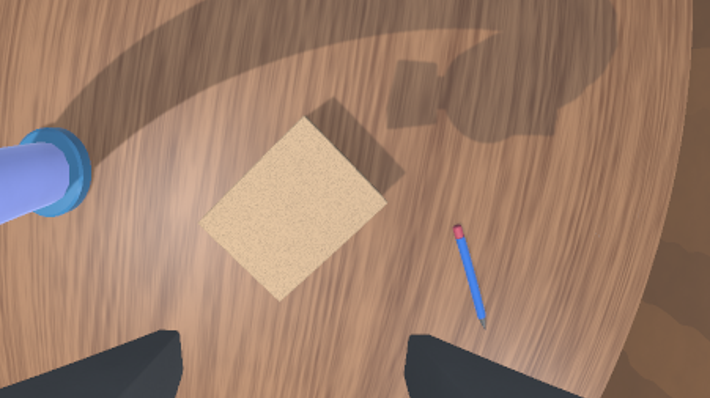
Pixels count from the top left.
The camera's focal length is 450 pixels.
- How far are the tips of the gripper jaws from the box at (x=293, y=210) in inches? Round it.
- About 8 inches
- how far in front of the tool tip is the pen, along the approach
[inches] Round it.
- About 10 inches
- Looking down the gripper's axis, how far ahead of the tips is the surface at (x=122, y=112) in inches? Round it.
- About 11 inches
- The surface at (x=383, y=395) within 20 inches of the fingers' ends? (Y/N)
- Y
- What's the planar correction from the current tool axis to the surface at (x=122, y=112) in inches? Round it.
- 7 inches left, then 3 inches up
